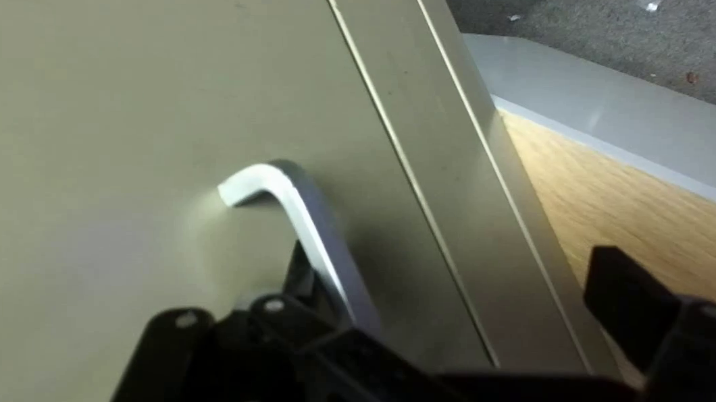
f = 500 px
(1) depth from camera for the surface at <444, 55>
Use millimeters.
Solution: That's 309 millimeters.
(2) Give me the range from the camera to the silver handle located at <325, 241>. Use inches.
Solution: The depth is 5.4 inches.
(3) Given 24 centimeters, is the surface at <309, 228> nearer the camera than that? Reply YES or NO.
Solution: YES
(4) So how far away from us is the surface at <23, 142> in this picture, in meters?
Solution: The depth is 0.125 meters.
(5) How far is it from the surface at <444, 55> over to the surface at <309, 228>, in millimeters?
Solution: roughly 209 millimeters
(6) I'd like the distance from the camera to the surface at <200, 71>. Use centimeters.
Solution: Its depth is about 17.0 centimeters.
